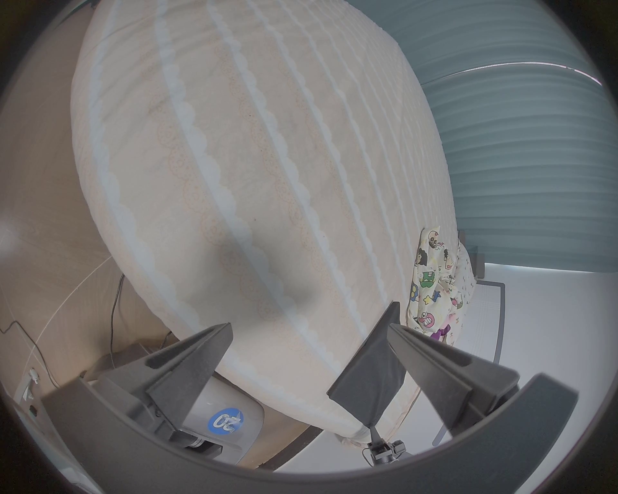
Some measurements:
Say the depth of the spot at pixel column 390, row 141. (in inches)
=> Around 11.7 in.
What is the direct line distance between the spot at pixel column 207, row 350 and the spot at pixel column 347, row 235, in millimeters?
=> Around 193 mm.
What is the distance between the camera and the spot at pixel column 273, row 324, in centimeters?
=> Around 15.5 cm.
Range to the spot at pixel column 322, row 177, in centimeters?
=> Around 18.6 cm.
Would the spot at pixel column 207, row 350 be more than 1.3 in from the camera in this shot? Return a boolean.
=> True
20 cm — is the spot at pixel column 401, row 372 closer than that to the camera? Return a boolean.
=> False
